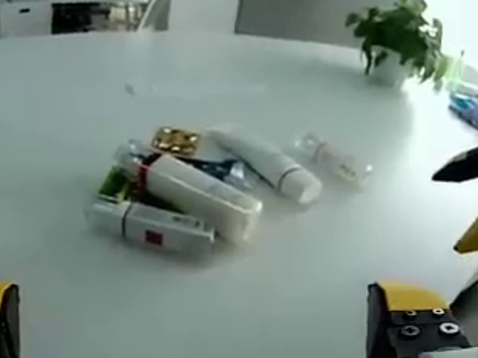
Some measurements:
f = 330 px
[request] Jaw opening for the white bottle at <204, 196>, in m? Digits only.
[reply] 0.042
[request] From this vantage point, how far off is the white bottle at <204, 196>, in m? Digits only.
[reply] 0.308
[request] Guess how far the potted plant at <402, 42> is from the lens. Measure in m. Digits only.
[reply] 0.847
